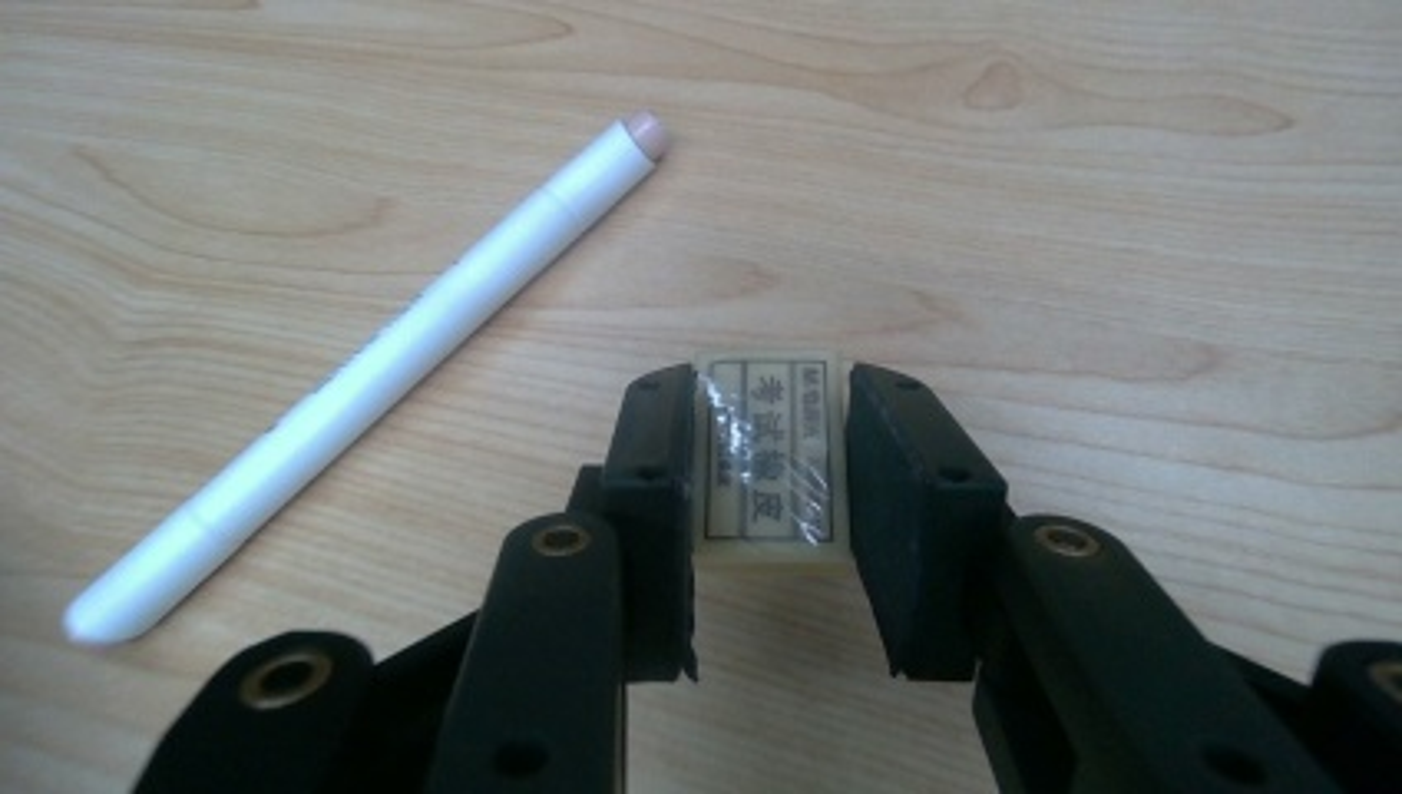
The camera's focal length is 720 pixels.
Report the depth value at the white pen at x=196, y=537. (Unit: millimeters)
I'd say 132 millimeters.
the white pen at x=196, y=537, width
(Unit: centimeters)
About 1.2 centimeters, judging by the image.
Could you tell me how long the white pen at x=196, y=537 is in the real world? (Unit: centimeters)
Looks like 14.6 centimeters.
